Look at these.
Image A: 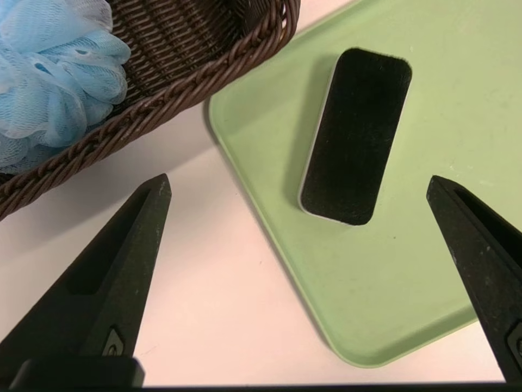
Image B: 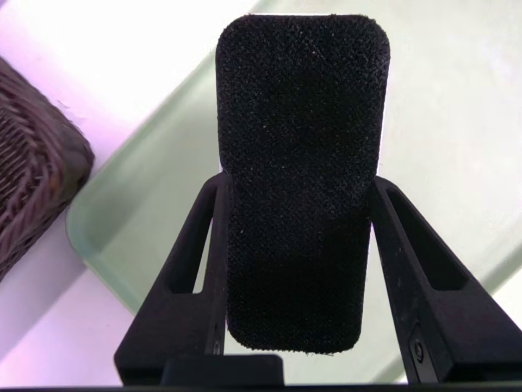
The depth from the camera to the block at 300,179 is 5.4 inches.
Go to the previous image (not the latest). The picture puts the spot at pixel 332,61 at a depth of 11.2 inches.
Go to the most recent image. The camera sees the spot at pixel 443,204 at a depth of 9.8 inches.
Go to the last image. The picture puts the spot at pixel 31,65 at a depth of 12.0 inches.
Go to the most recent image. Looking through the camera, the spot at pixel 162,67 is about 11.2 inches away.
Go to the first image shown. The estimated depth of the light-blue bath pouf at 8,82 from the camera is 7.8 inches.
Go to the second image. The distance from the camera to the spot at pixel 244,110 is 5.2 inches.
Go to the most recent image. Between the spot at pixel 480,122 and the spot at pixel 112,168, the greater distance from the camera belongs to the spot at pixel 112,168.
